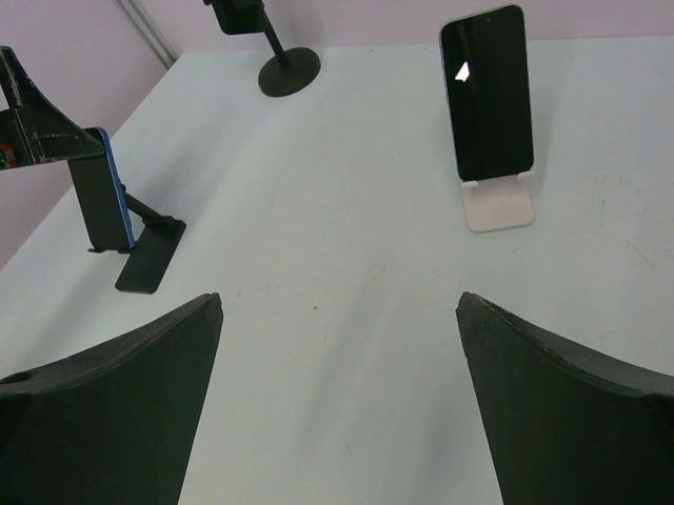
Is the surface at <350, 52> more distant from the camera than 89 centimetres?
No.
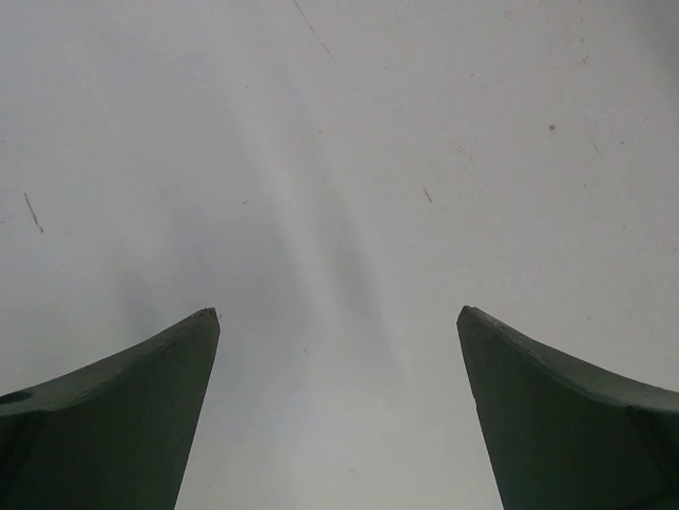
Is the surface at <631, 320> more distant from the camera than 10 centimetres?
Yes.
